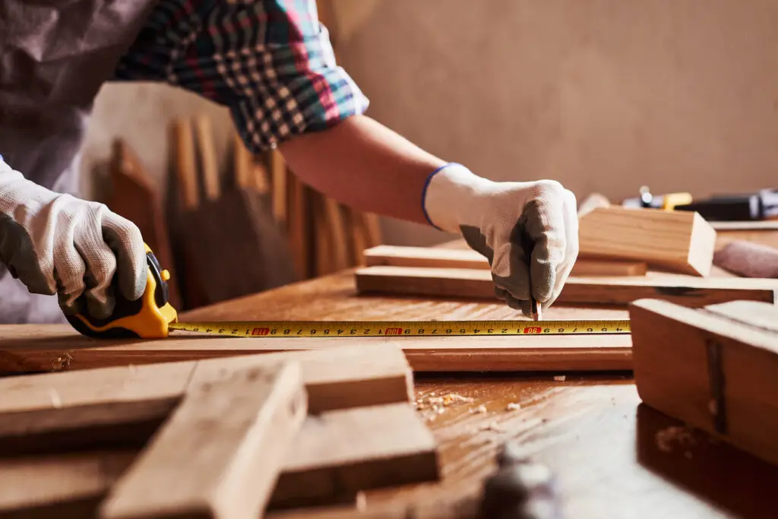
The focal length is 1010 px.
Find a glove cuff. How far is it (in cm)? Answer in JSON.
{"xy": [451, 196], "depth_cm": 83.6}
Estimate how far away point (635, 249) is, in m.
0.91
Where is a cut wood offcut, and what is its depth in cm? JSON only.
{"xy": [649, 238], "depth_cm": 91.7}
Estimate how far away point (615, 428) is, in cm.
62.5
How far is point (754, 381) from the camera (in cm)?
57.2
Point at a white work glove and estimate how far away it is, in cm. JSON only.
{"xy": [510, 229], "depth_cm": 76.7}
